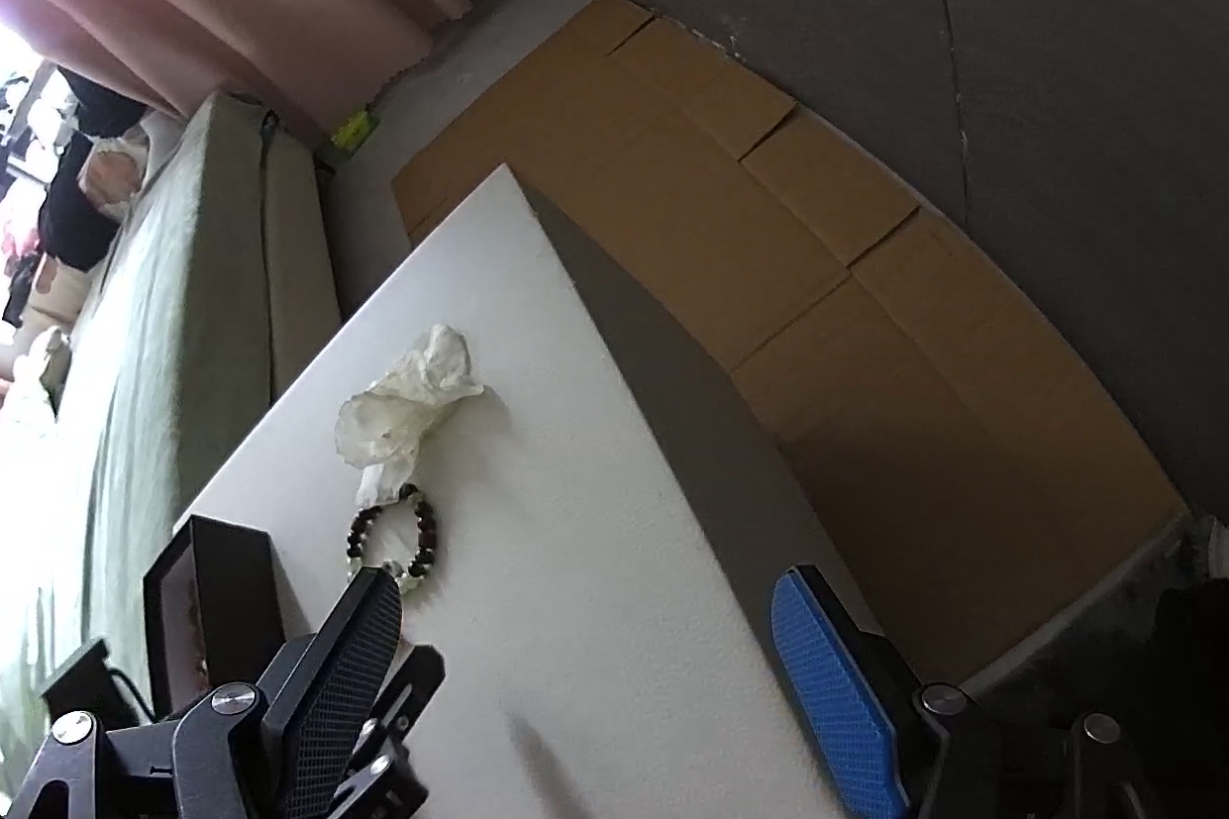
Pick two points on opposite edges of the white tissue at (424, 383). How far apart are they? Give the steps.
Physical size ≈ 8.4 cm
Opposite edges: (357, 467), (462, 337)
Size in pixels = √((462 − 357)² + (467 − 337)²) = 167 px
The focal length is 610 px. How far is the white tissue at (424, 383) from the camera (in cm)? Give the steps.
Depth = focal length × physical size ÷ size in pixels = 610 × 8.4 ÷ 167 = 30.7 cm
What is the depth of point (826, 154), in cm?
70.3
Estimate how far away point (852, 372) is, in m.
0.611
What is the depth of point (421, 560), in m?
0.272
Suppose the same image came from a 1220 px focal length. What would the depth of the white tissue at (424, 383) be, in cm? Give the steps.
Depth = focal length × physical size ÷ size in pixels = 1220 × 8.4 ÷ 167 = 61.4 cm
